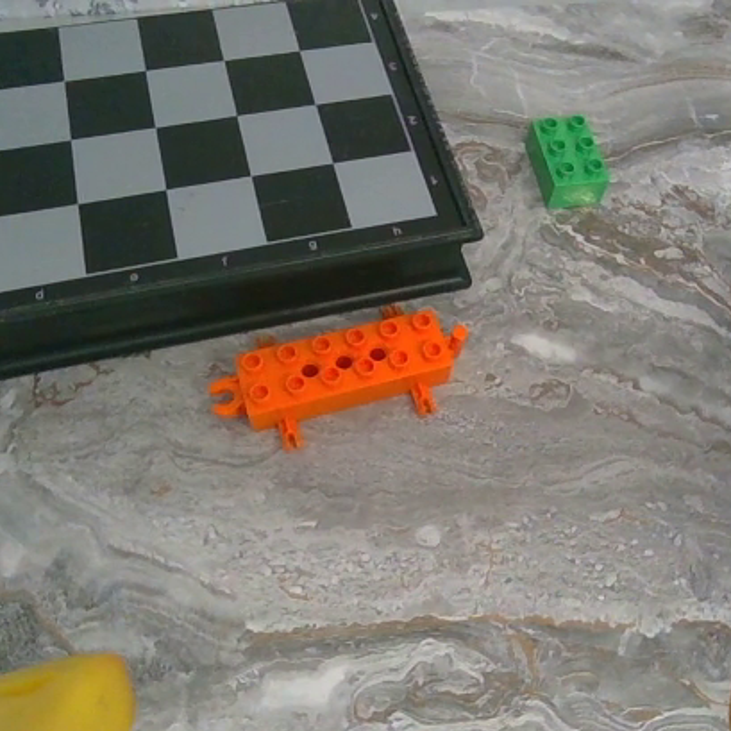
> If the hand keeps moving straight where it points, how far until the fingertips are level with the small green brick located at 563,152? (Unit: cm) Tell me briefly.
About 34.2 cm.
> Quick one: fingertip distance to the orange studded brick located at 397,356? (Unit: cm) Tell me briefly.
Around 24.3 cm to the orange studded brick located at 397,356.
> Q: lateral offset of the small green brick located at 563,152 from the end effector's fingertips. (Unit: cm) Tell me briefly.
Looks like 7.3 cm to the right.
> Give the along-axis distance from the fingertip plane to the black-and-white checkerboard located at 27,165. (Unit: cm) Tell me briefly.
Something like 27.8 cm.
> To point the jaws dead-on at the black-and-white checkerboard, how much should they move horizontally and vertically in the tool frame? (Unit: cm) Tell me briefly.
18.9 cm to the left and 4.3 cm up.
